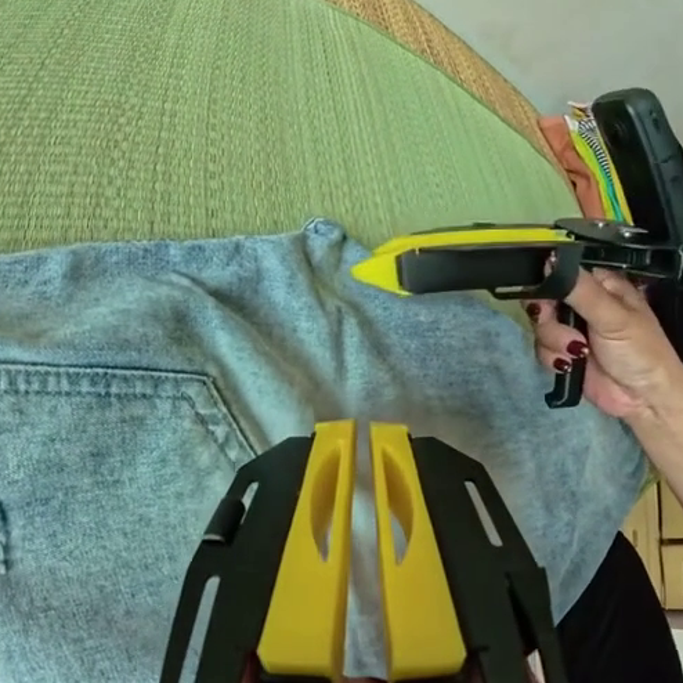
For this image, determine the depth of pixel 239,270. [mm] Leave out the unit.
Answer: 326
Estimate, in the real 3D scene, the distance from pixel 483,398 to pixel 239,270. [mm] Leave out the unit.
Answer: 354
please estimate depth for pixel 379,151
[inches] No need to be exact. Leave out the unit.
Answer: 23
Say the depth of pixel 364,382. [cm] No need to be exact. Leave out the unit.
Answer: 39
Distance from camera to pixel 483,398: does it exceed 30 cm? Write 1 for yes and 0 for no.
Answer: 1
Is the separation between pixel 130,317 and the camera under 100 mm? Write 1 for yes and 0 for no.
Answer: 0
